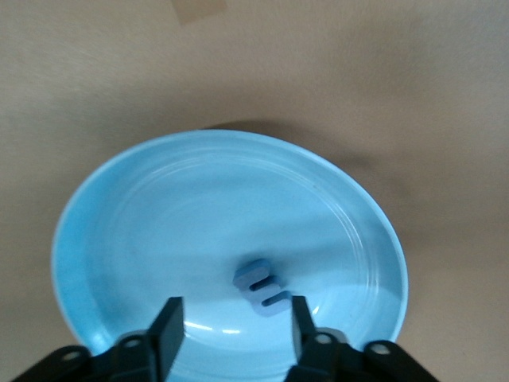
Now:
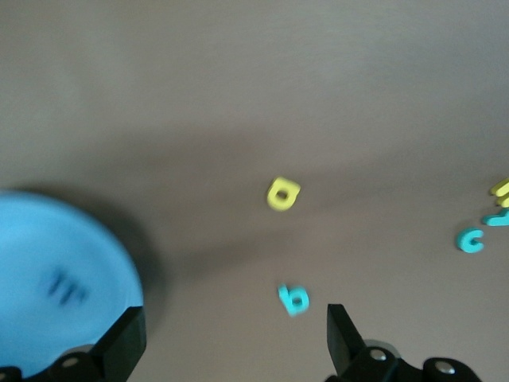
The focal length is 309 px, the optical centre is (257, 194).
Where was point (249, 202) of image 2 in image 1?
out of view
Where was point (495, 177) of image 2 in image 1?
out of view
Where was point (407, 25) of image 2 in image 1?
out of view
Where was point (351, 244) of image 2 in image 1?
out of view
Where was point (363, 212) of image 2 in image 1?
out of view
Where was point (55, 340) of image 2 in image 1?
[228, 351]
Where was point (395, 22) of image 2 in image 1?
out of view
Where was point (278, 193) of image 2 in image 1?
out of view
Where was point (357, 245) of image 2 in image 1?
out of view
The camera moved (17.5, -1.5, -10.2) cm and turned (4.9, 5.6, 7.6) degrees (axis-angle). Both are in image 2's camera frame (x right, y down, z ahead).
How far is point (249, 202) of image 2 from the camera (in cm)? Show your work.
In image 1: out of view, so can't triangulate
Estimated depth ≈ 27.9 cm
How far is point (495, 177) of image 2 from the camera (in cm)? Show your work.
In image 1: out of view, so can't triangulate
Estimated depth ≈ 28.8 cm
